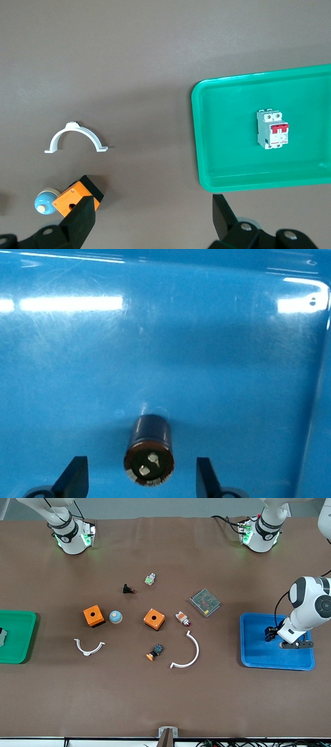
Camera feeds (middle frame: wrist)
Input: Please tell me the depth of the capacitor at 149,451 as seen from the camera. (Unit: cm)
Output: 16.0 cm, roughly.
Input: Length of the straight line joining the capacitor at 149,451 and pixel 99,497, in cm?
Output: It comes to 8.9 cm.
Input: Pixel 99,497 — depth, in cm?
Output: Around 21.8 cm.
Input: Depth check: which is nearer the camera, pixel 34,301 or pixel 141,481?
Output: The closer one is pixel 141,481.
